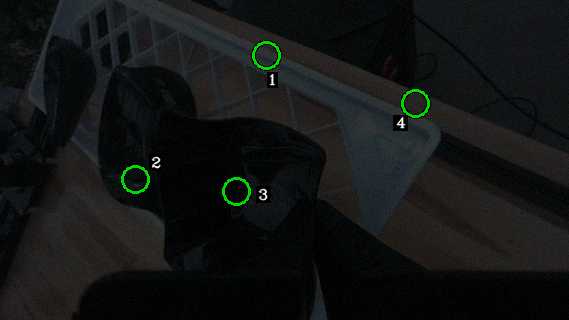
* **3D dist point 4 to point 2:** 246 millimeters
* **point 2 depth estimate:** 197 millimeters
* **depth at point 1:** 176 millimeters
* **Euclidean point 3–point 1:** 89 millimeters
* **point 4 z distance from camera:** 271 millimeters
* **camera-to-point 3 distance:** 136 millimeters
